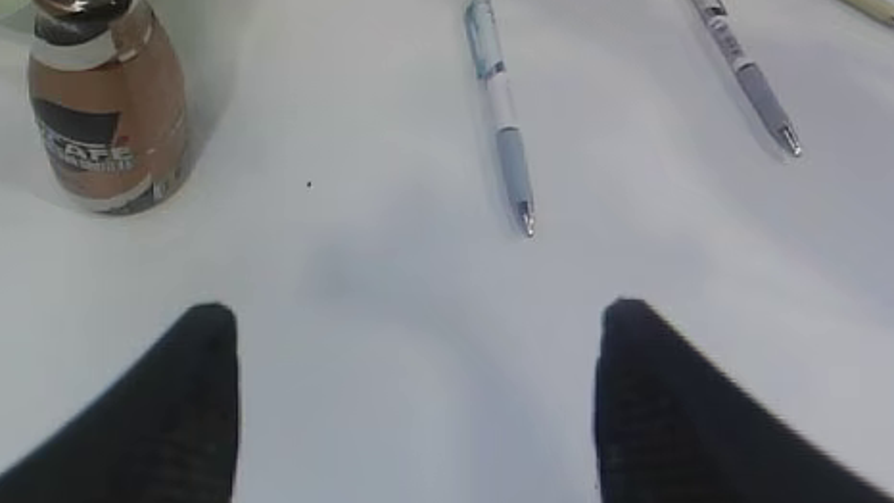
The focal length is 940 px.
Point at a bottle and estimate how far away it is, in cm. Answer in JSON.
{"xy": [106, 89], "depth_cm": 33.8}
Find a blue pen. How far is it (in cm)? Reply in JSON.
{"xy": [482, 25], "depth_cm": 49.1}
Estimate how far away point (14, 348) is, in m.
0.382
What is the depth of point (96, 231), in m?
0.412
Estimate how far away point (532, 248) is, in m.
0.440
